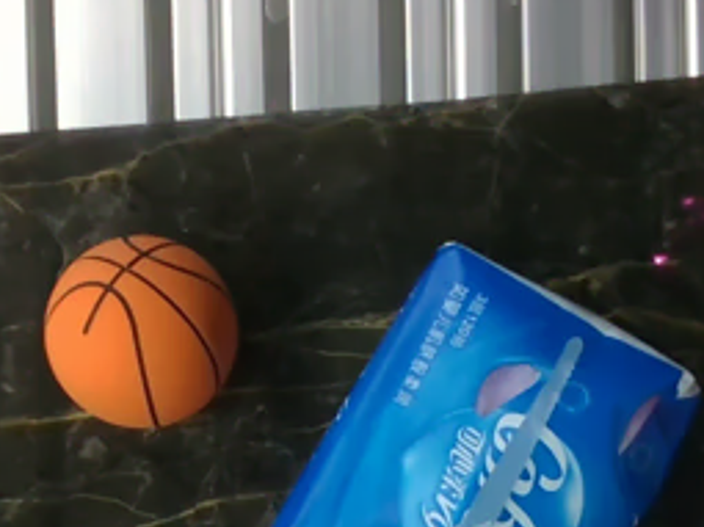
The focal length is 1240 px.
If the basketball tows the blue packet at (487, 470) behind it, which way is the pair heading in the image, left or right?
left
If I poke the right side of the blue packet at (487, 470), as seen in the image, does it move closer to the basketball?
yes
